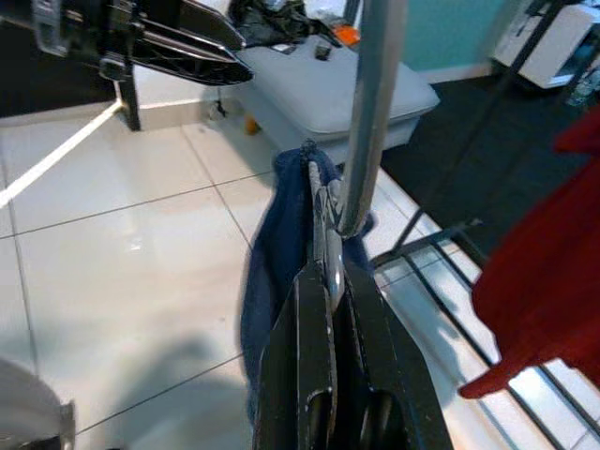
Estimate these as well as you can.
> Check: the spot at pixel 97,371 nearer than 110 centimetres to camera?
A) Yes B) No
A)
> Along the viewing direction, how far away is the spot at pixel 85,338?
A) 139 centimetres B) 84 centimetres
B)
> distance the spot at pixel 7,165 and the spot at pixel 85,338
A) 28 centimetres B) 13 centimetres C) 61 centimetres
C)
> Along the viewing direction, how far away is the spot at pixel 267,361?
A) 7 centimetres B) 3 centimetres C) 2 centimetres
A)
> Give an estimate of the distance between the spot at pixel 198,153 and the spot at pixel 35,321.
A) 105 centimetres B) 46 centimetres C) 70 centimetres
C)
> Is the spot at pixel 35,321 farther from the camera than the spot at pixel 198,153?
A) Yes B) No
B)
